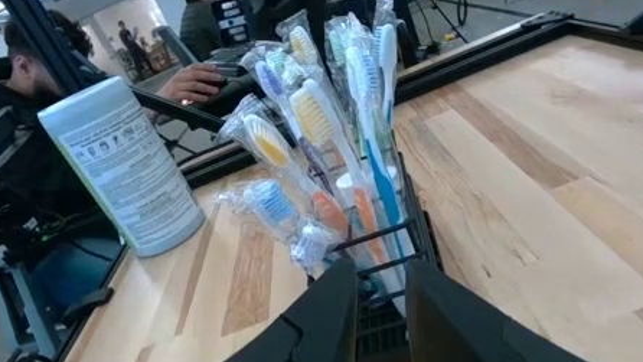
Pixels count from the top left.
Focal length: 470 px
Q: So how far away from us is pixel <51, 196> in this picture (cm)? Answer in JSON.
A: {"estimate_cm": 85}
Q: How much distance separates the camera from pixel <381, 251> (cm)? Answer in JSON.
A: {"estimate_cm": 25}
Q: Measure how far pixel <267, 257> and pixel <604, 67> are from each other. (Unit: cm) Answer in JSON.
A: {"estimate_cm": 47}
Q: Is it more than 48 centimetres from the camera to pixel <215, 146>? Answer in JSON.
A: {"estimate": true}
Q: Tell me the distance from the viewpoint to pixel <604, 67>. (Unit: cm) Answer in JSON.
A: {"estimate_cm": 57}
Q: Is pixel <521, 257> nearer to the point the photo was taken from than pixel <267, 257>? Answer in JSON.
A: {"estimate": true}
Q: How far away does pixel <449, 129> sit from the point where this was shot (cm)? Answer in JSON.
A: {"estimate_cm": 59}
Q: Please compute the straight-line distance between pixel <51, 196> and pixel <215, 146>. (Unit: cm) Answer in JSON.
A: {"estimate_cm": 30}
